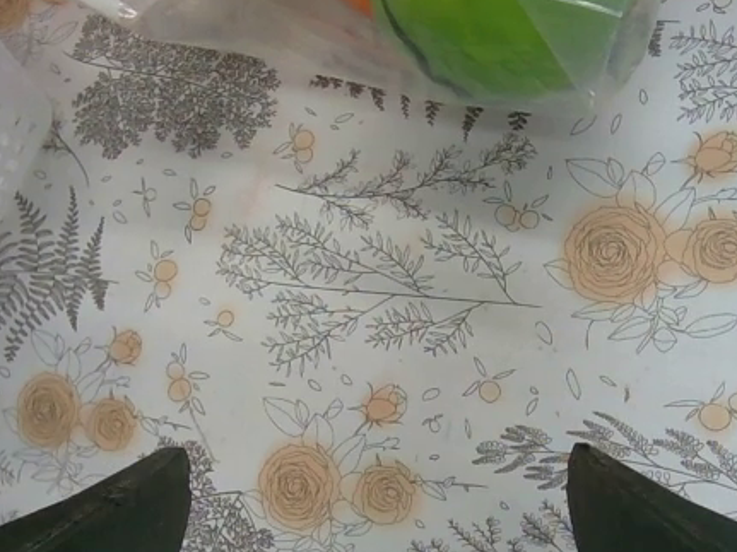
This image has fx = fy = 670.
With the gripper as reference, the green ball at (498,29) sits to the right.
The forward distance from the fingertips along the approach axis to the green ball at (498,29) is 104 millimetres.
